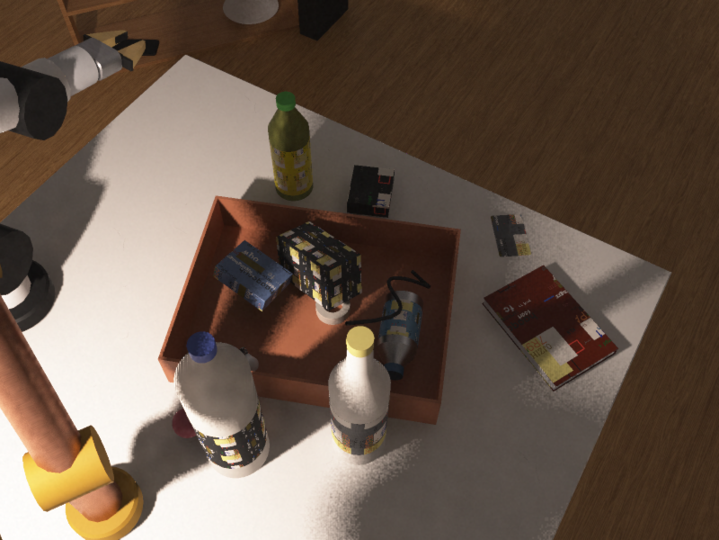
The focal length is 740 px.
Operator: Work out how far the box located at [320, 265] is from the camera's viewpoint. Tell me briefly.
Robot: Depth: 1081 millimeters.
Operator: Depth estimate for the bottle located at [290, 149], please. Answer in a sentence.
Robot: It's 1186 millimeters away.
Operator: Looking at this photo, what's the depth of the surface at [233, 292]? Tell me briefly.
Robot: 1185 millimeters from the camera.
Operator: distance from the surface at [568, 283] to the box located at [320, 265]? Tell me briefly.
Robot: Approximately 417 millimeters.
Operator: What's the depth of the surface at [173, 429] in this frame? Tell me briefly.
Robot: Roughly 1033 millimeters from the viewpoint.
